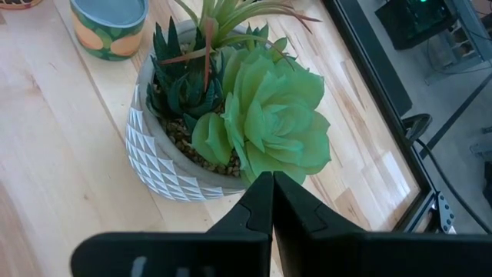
[request] In which direction and by how much should the end effector translate sideways to align with the potted plant located at column 226, row 123?
[reply] left by 0.9 inches
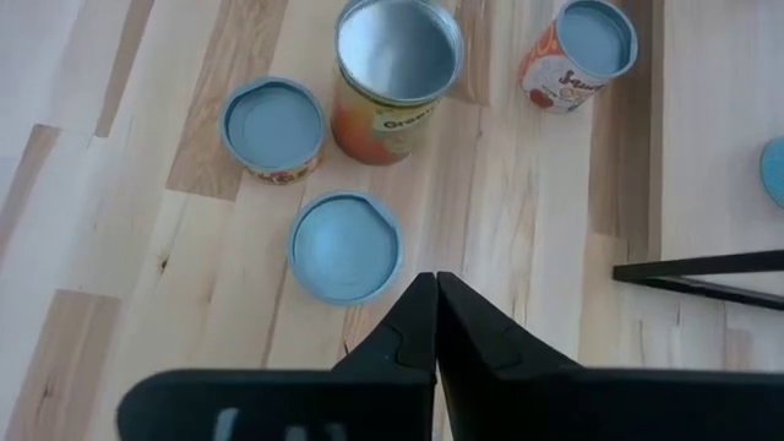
[request] In which direction and by how much should the end effector translate sideways to align with the can located at column 398, row 37?
[reply] left by 0.4 inches
